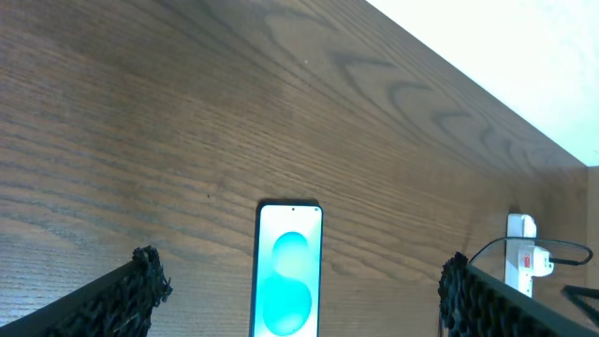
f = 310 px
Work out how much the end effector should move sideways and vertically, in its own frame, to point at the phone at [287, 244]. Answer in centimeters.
The gripper should go 1.4 cm left and 13.0 cm down.
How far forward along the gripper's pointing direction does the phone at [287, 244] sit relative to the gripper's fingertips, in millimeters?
169 mm from the fingertips.
